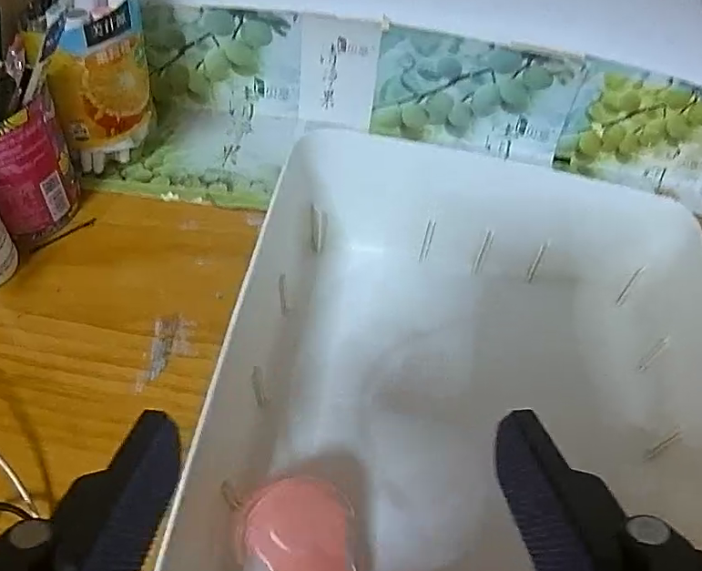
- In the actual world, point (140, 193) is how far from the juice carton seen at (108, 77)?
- 9.0 centimeters.
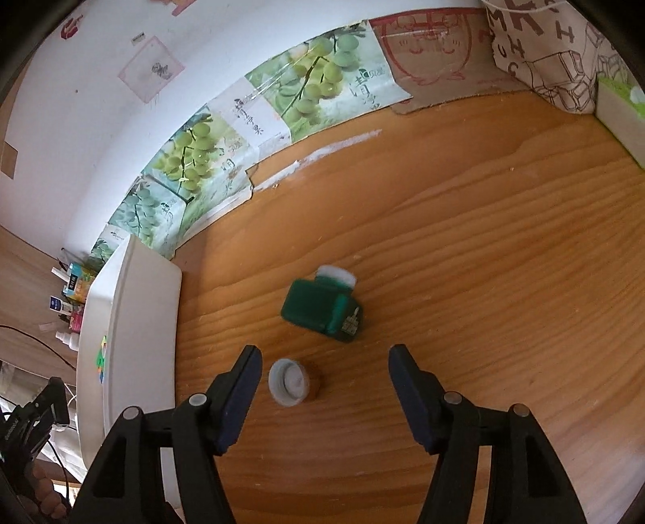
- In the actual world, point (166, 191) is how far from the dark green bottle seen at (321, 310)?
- 36.0 centimeters.
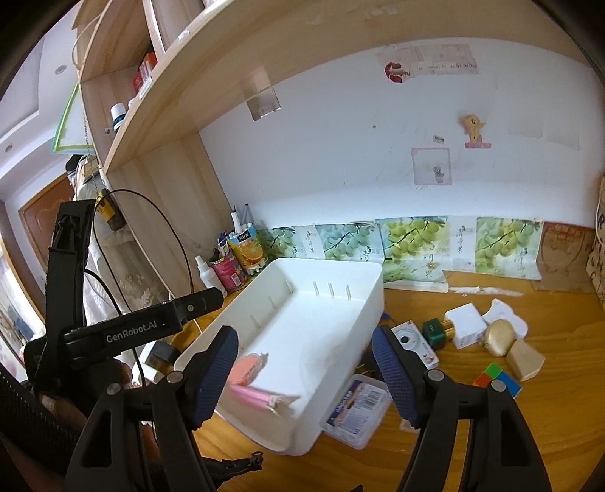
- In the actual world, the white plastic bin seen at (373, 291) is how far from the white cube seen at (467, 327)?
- 15.4 centimeters.
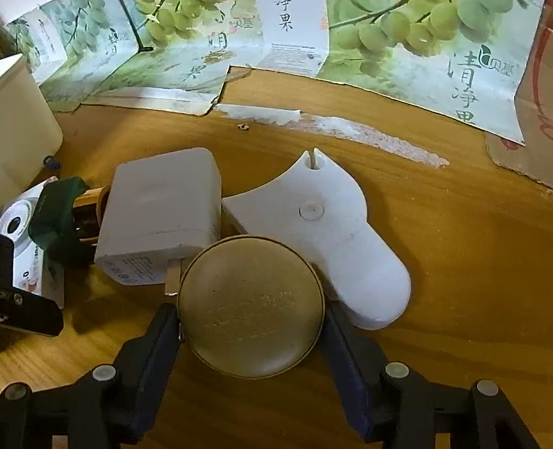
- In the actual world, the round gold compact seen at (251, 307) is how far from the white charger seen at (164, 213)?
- 5.5 centimeters.
